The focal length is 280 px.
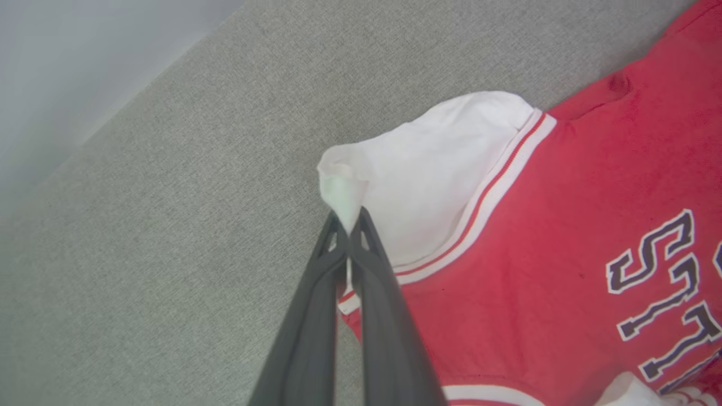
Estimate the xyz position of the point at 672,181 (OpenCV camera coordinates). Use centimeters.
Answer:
(20.6, -0.8, 17.4)

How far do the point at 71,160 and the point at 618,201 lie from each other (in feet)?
1.31

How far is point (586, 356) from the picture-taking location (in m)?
0.17

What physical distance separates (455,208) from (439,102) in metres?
0.07

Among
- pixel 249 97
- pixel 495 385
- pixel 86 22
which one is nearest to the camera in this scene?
pixel 495 385

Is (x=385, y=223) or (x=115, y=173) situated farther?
(x=115, y=173)

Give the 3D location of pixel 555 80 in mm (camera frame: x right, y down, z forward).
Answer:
(131, -77, 185)

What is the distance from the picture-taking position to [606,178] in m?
0.17

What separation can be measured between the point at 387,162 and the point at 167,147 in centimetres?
16.2

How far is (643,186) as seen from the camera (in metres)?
0.17

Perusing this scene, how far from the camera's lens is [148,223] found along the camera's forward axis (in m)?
0.19

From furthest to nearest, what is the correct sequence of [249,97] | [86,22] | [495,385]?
1. [86,22]
2. [249,97]
3. [495,385]

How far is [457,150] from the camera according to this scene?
0.596 feet

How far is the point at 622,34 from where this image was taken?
0.611ft

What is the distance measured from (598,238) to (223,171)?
0.25 metres

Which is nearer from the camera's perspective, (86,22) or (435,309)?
(435,309)

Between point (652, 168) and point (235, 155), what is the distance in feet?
0.92

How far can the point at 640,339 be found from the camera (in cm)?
16.9

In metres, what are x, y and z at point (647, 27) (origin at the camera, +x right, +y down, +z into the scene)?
(0.204, -0.119, 0.186)

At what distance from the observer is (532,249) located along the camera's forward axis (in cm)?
17.4

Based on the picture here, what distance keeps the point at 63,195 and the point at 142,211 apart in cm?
7.7

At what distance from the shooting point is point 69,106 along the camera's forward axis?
0.35 m
